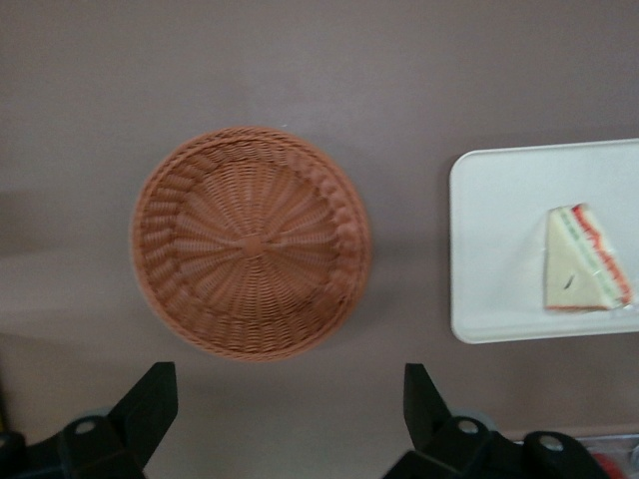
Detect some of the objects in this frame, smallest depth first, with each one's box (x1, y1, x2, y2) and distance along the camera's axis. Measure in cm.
1. brown wicker basket: [132, 127, 371, 361], 51.0 cm
2. white tray: [450, 139, 639, 343], 51.3 cm

